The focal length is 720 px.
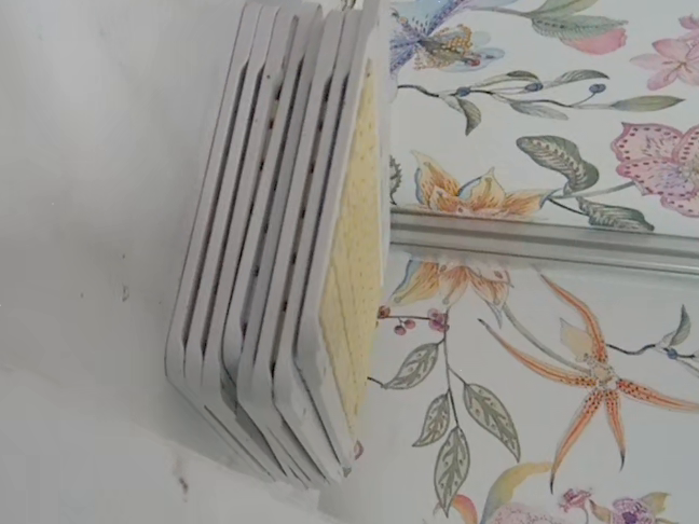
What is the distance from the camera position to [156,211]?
0.706 ft

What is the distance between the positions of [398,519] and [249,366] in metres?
0.634

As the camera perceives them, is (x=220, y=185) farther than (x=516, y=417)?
No

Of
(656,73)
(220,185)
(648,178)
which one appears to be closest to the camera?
(220,185)

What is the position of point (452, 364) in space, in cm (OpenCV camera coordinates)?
(10.7, 11.3, 88.3)

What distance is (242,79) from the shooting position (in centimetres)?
27.9

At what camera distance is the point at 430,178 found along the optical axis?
2.795 ft

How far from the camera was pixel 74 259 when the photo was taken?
164 mm

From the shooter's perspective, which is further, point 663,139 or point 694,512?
point 694,512

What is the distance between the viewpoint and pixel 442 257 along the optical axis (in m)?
0.927

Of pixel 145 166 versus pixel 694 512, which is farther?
pixel 694 512

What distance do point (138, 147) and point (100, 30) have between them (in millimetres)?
36

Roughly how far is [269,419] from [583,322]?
27.15 inches

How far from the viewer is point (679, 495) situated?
2.722 feet

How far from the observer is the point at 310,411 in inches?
11.48

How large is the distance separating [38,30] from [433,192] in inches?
29.78

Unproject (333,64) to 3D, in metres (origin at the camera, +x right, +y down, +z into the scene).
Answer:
(-0.009, -0.067, 0.280)

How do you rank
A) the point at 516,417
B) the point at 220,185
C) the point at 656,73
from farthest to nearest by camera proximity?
the point at 516,417
the point at 656,73
the point at 220,185

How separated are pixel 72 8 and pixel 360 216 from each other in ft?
0.597

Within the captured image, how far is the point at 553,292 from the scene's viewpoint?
2.977 ft

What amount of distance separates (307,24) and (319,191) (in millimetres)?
71

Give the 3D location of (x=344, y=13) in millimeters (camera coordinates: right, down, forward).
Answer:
(-5, -86, 289)

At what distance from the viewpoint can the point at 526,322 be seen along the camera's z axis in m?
0.897
